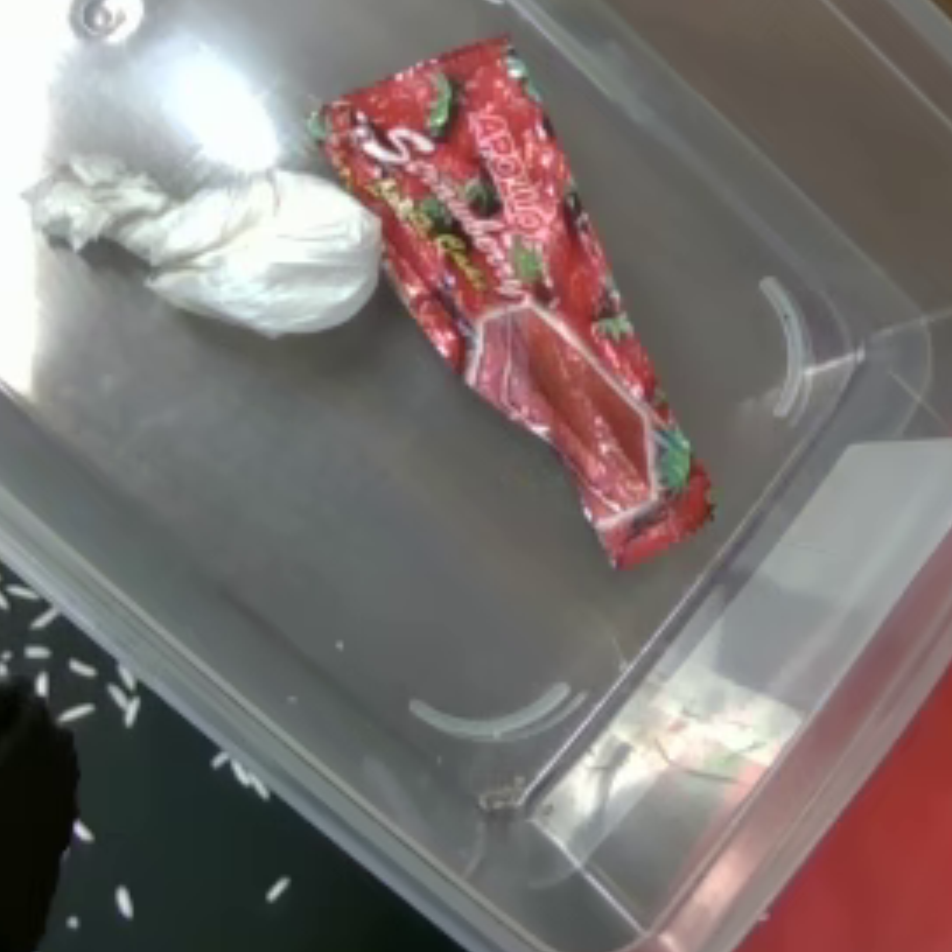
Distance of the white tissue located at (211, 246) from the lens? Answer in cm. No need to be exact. about 25 cm
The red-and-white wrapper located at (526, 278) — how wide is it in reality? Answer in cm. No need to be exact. about 5 cm
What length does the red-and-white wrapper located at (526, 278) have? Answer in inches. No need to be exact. about 5 in
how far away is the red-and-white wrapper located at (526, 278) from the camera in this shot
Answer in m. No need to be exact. about 0.28 m
